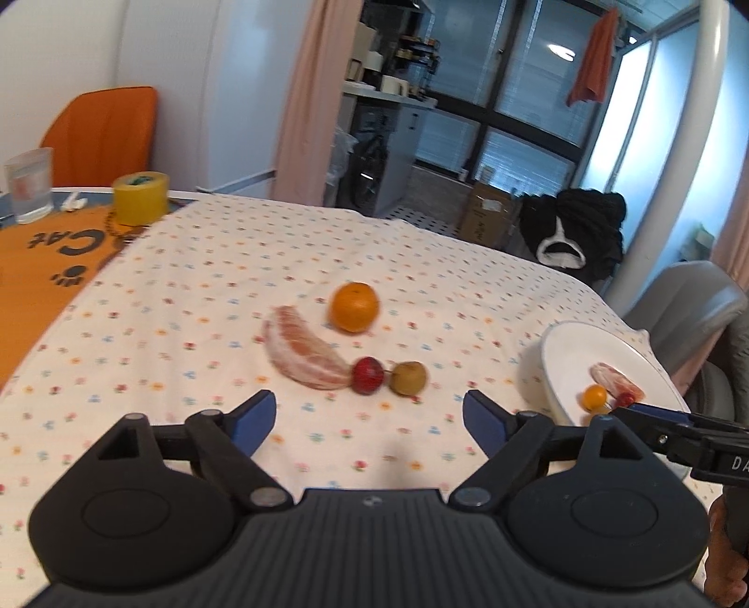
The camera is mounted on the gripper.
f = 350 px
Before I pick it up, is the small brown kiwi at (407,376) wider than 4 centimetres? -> No.
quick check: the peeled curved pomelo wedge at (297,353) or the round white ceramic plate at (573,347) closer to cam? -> The peeled curved pomelo wedge.
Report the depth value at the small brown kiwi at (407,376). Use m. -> 0.247 metres.
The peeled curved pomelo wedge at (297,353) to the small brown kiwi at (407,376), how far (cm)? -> 7.9 centimetres.
